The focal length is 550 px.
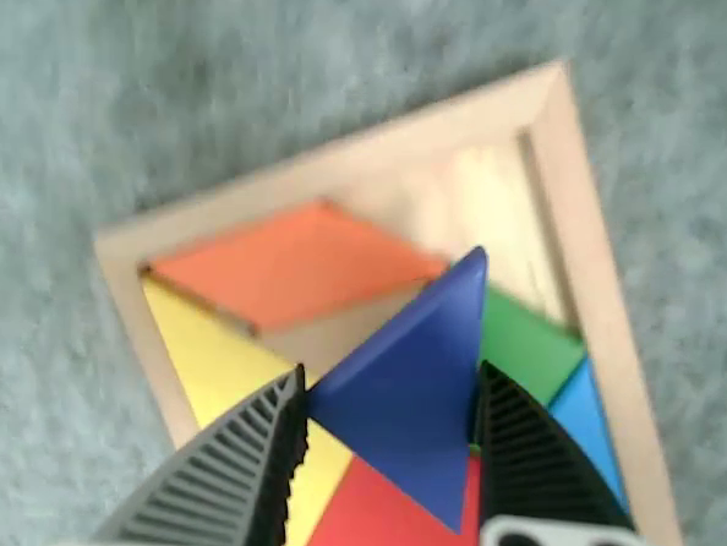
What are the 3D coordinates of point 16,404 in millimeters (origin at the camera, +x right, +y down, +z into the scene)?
(-113, 43, 182)

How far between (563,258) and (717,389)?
2.04 inches

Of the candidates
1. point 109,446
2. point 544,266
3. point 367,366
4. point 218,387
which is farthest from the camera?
point 109,446

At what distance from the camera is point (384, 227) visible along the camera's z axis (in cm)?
13.2

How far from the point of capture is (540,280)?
13.1 centimetres

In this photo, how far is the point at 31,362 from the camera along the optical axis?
175 mm

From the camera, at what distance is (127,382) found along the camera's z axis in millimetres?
169

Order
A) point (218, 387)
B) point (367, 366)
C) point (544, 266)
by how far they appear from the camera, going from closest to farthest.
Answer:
point (367, 366) < point (544, 266) < point (218, 387)

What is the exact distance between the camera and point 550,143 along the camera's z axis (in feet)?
0.379

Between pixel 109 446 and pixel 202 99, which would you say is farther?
pixel 109 446

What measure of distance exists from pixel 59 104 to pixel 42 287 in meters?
0.054

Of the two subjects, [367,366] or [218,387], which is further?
[218,387]

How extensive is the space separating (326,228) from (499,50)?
5.5 cm

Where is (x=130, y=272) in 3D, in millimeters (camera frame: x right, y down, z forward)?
(-61, 0, 146)

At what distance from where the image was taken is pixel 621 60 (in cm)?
11.7

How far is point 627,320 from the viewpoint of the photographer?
5.17 inches

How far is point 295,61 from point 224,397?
0.088 metres

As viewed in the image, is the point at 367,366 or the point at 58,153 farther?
the point at 58,153

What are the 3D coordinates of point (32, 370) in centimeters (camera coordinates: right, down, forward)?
(-10.4, 3.1, 17.6)

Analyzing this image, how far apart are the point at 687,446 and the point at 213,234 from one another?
0.130 meters

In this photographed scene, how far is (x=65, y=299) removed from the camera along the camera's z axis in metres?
0.165

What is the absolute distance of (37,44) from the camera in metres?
0.144

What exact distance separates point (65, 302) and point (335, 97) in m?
0.102
